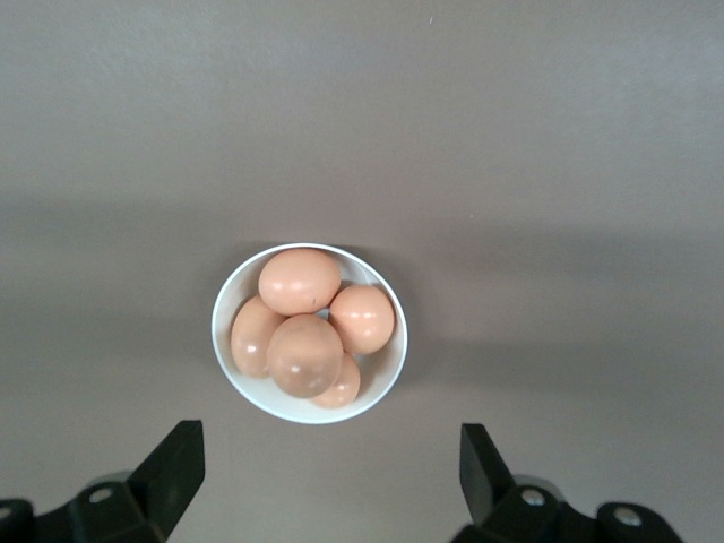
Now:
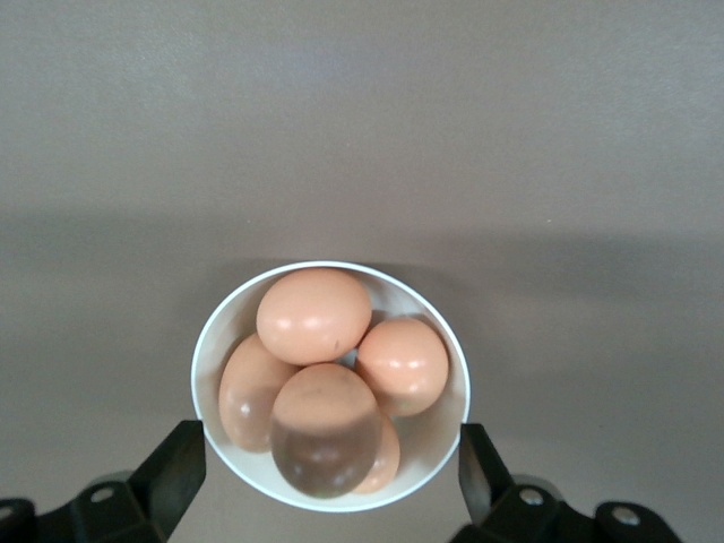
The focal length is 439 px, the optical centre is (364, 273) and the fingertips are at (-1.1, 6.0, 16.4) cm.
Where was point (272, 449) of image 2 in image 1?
[269, 374]
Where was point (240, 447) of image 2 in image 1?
[247, 375]
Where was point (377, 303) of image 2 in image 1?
[346, 275]
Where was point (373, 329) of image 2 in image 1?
[341, 292]
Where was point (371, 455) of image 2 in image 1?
[335, 373]
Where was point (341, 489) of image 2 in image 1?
[314, 390]
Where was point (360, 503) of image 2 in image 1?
[329, 416]
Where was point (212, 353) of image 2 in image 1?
[226, 308]
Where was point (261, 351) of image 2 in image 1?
[262, 306]
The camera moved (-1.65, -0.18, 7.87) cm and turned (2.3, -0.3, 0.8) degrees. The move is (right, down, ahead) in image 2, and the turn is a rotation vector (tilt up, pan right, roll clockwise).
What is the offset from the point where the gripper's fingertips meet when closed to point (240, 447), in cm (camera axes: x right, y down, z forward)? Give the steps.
In image 1: (247, 375)
Lens distortion: small
Without the rotation = (247, 375) rotated by (-2.3, 0.3, -0.8) degrees = (250, 395)
Parallax in y = 395 − 447 = -52 px
Pixels from centre = 395 − 273 = 122 px
Depth = (focal length × move down − pixels from centre × move ahead) / parallax = (439 × (-0.18) − 122 × 7.87) / (-52) = (-79.02 − 960.14) / (-52) = -1039.16 / (-52) = 20.0 cm
Right of the camera = (x − centre x) × depth / focal length = (240 − 364) × 20.0 / 439 = -5.6 cm
Down from the camera = (y − centre y) × depth / focal length = (447 − 273) × 20.0 / 439 = 7.9 cm
From the fingertips = (right, down, depth) − fingertips = (-5.6, 7.9, 20.0) − (-1.1, 6.0, 16.4) = (-4.5, 1.9, 3.6) cm
Between the fingers? no
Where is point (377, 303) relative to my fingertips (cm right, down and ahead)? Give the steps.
In image 1: (346, 275)
Lens distortion: small
Without the rotation = (346, 275) rotated by (-2.3, 0.3, -0.8) degrees = (348, 293)
Parallax in x = 348 − 377 = -29 px
Pixels from centre = 348 − 364 = -16 px
Depth = (focal length × move right − pixels from centre × move ahead) / parallax = (439 × (-1.65) − (-16) × 7.87) / (-29) = (-724.35 − (-125.92)) / (-29) = -598.43 / (-29) = 20.6 cm
Right of the camera = (x − centre x) × depth / focal length = (377 − 364) × 20.6 / 439 = 0.6 cm
Down from the camera = (y − centre y) × depth / focal length = (303 − 273) × 20.6 / 439 = 1.4 cm
From the fingertips = (right, down, depth) − fingertips = (0.6, 1.4, 20.6) − (-1.1, 6.0, 16.4) = (1.7, -4.6, 4.2) cm
Between the fingers? no
